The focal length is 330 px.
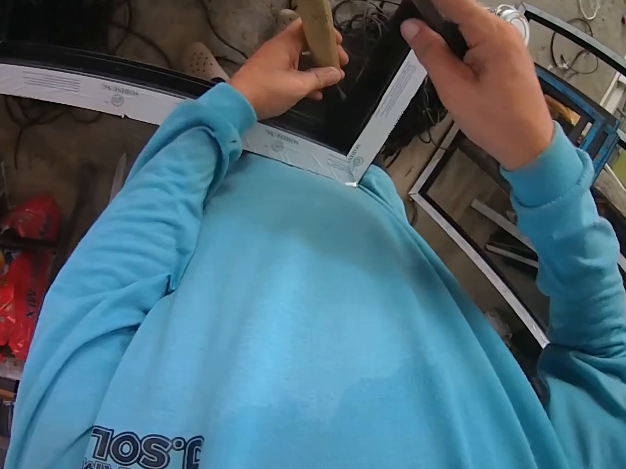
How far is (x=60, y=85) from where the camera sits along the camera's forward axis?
262 millimetres

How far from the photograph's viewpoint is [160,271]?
0.823 feet

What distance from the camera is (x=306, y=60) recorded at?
0.31 m

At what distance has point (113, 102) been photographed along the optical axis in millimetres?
291

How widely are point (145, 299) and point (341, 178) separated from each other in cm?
29.8

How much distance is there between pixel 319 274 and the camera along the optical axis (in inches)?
9.02

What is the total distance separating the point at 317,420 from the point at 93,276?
0.20 metres

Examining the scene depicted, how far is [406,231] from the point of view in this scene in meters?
0.33

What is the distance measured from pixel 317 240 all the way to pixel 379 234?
6.4 cm

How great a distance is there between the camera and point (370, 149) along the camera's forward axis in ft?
1.39

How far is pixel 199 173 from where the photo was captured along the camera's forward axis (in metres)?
0.26

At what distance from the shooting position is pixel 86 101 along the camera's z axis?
0.28m

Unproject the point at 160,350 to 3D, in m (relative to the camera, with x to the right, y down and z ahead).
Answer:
(-0.098, 0.076, 0.190)

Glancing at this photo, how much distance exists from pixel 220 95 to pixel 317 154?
16.9cm

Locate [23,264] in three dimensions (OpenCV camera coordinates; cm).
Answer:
(-111.7, 10.7, 91.0)

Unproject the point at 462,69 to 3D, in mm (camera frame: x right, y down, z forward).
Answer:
(93, -100, 168)

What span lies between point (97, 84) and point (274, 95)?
0.20 metres

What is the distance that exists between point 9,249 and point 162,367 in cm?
129.1
